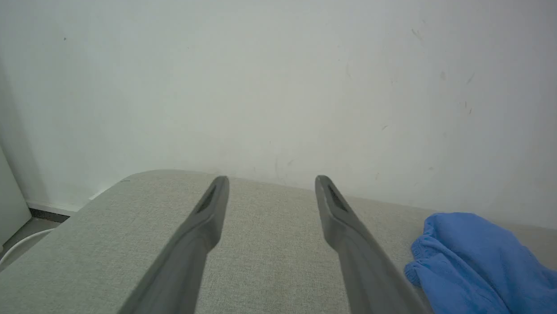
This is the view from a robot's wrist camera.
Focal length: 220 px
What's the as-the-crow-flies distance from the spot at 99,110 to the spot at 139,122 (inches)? 4.1 in
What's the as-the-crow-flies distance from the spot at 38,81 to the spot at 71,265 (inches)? 21.7 in
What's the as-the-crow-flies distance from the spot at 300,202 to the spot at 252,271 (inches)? 6.0 in
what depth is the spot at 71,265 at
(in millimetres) 236 mm
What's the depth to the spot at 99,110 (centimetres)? 54.0 cm
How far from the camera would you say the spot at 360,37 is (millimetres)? 433 mm
